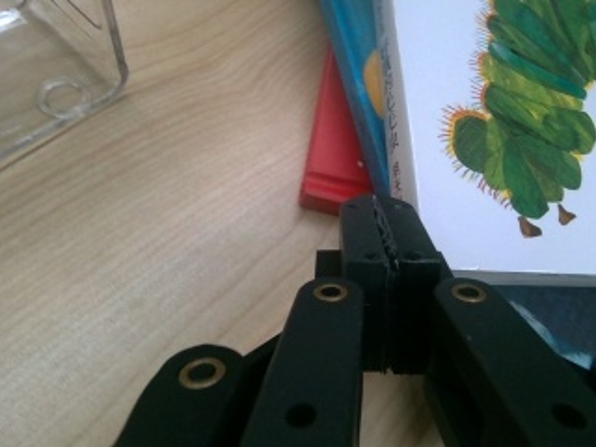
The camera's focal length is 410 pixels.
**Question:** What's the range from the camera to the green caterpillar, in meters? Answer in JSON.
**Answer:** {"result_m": 0.123}

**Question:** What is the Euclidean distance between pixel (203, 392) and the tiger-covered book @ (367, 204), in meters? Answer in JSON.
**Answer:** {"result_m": null}

